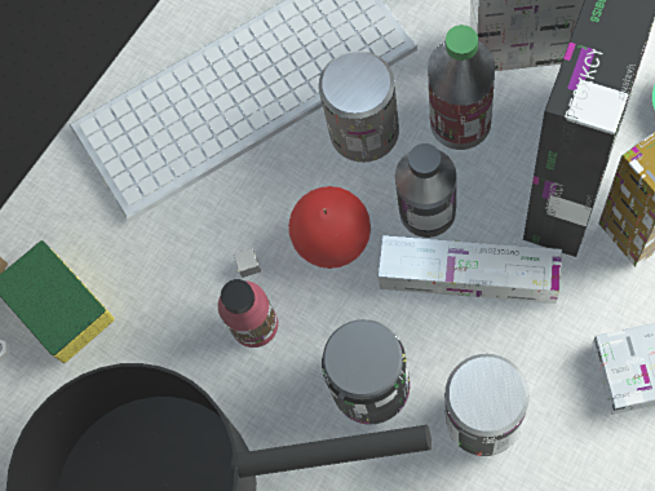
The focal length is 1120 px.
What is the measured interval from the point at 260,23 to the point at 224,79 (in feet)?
0.250

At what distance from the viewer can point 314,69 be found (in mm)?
1200

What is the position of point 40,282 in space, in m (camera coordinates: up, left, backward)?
(-0.036, 0.282, -1.126)

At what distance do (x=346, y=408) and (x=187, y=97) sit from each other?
39.3cm

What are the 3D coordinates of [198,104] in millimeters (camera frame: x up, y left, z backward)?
(150, 136, -1200)

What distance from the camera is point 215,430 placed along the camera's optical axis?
1.089 metres

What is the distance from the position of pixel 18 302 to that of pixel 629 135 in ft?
2.110

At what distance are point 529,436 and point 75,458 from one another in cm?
43.7

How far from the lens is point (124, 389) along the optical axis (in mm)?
1070

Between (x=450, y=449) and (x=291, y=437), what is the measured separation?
0.154 m

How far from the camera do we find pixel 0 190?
2.207m

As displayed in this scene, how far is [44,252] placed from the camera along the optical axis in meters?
1.136

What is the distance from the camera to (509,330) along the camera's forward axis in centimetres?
109.6

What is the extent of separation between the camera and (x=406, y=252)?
1093 millimetres

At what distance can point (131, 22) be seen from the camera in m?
2.309

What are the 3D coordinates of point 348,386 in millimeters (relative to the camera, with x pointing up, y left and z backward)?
(-123, -18, -974)

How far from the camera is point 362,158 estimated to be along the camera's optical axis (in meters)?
1.160
